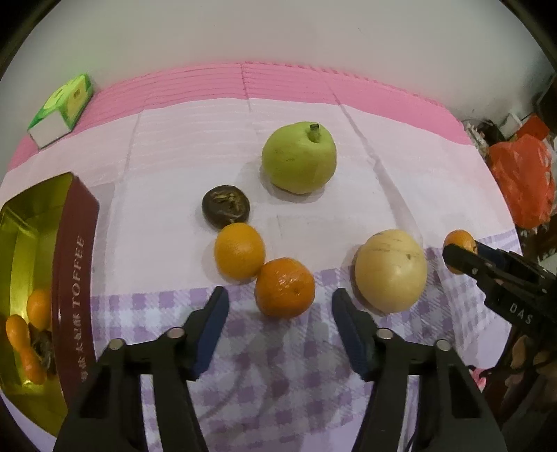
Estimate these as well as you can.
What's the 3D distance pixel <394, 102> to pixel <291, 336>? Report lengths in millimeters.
~466mm
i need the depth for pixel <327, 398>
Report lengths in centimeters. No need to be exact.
~13cm
